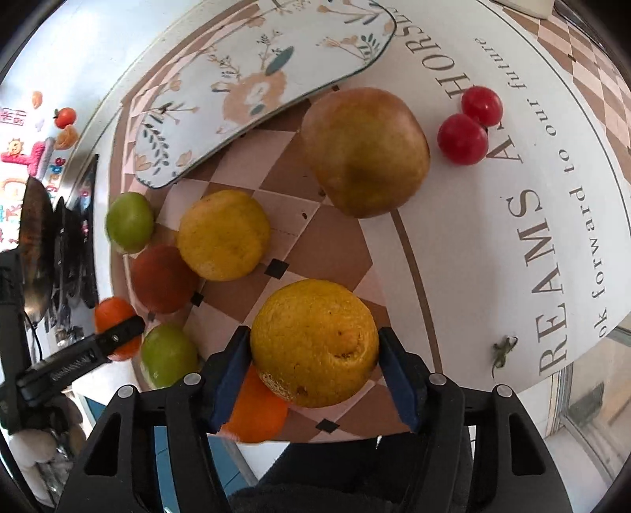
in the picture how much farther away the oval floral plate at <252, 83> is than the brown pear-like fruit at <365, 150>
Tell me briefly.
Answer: About 8 cm.
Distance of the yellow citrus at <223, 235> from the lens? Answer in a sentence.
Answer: It's about 12 cm away.
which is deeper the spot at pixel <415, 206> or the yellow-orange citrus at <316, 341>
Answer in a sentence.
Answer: That would be the spot at pixel <415, 206>.
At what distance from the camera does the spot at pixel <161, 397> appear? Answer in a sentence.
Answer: The spot at pixel <161, 397> sits about 6 cm away.
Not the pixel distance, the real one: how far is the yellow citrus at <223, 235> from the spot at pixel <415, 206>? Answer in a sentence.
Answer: It comes to 11 cm.
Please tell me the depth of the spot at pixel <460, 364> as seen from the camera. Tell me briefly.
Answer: About 12 cm.
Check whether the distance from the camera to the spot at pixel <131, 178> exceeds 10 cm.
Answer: yes
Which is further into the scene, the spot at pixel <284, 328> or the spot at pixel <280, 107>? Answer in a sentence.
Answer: The spot at pixel <280, 107> is further.
